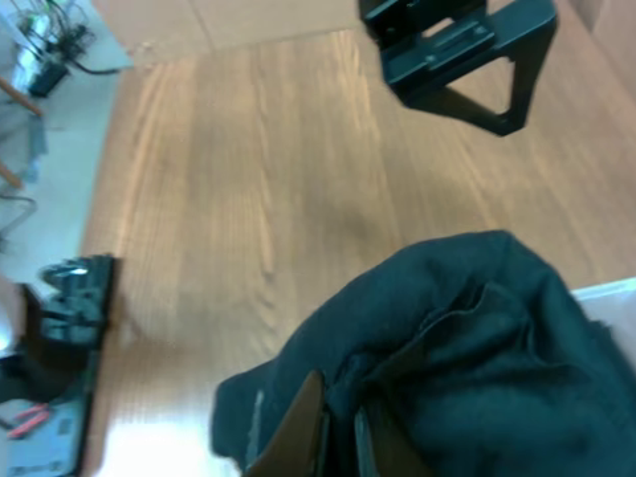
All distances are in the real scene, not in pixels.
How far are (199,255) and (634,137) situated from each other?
609 millimetres

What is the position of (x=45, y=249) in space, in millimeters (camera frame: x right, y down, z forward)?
(-1162, 48, 1895)

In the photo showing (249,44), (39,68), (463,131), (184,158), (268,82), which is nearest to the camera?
(463,131)

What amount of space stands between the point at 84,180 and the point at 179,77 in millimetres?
1574

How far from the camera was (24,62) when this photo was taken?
2.700 metres

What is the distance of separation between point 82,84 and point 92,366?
97.47 inches

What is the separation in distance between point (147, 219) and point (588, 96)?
2.173 ft

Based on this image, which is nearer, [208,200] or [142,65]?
[208,200]

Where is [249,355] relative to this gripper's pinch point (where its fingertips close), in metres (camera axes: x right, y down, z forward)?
(-0.081, 0.097, 0.393)

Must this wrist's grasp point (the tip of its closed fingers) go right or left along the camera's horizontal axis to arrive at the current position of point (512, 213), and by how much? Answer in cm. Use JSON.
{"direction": "right", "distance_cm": 24.0}

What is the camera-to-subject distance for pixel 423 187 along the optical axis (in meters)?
0.567

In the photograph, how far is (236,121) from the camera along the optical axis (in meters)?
0.682

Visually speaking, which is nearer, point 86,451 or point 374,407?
point 374,407

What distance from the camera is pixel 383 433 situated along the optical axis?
6.4cm

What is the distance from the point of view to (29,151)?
223.6 cm

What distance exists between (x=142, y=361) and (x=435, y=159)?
450mm

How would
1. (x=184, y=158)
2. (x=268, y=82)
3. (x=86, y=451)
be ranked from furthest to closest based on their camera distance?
(x=268, y=82), (x=184, y=158), (x=86, y=451)

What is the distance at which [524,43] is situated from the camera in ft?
0.531

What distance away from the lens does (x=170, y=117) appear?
70.8cm

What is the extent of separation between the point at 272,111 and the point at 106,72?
2.306 meters

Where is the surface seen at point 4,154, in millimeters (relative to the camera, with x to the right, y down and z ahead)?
(-1585, -427, 2252)

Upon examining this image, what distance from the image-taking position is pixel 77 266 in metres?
0.559

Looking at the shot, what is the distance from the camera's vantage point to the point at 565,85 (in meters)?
0.626

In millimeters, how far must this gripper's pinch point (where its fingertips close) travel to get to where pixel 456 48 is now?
141

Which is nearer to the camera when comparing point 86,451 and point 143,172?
point 86,451

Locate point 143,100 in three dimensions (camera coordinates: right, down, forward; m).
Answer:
(-0.293, -0.234, 0.740)

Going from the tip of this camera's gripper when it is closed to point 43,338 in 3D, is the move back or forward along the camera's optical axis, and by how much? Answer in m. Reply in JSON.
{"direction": "forward", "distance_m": 0.319}
